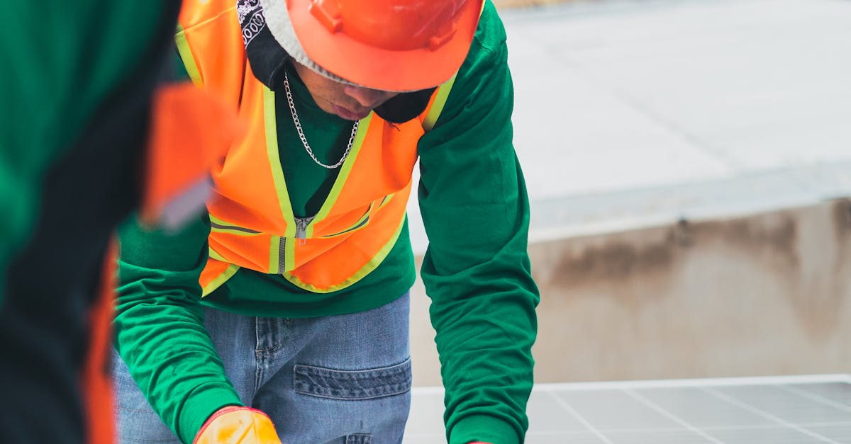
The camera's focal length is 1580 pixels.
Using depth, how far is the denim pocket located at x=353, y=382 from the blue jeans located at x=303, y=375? 0.07 m
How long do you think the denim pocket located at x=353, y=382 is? 0.17 m
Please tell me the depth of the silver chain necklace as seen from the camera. 2.00 m
